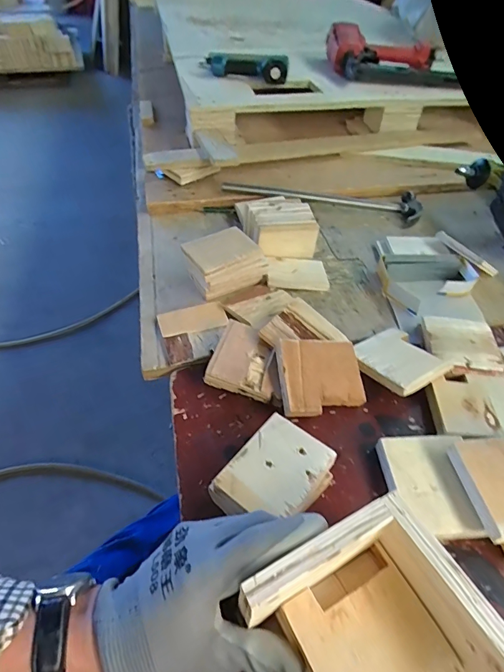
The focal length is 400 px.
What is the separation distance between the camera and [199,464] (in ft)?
1.272

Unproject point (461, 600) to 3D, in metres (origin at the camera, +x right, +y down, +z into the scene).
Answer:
(0.125, 0.158, 0.237)

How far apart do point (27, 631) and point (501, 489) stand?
0.372 m

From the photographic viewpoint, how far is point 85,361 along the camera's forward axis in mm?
1252

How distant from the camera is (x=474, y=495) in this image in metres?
0.345

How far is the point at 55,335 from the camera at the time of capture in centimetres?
128.6

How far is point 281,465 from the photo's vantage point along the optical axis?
0.349 metres

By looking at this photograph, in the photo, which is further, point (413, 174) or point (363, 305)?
point (413, 174)

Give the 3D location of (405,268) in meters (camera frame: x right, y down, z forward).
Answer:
(0.227, -0.100, 0.588)

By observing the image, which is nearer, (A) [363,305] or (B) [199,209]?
(A) [363,305]

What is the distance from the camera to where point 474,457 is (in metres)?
0.362

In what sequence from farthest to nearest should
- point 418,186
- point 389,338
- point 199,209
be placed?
point 418,186
point 199,209
point 389,338

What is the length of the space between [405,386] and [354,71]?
795mm

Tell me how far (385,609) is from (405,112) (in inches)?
36.17

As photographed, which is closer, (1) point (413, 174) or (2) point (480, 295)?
(2) point (480, 295)

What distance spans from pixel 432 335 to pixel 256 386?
0.761 ft

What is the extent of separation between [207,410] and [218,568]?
0.193 meters

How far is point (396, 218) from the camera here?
2.331 feet

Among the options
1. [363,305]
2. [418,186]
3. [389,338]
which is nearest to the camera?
[389,338]

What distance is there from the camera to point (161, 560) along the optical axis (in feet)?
0.914

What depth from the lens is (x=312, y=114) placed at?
0.912 meters

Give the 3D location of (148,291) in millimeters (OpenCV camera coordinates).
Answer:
(-148, -64, 568)

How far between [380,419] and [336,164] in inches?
22.86
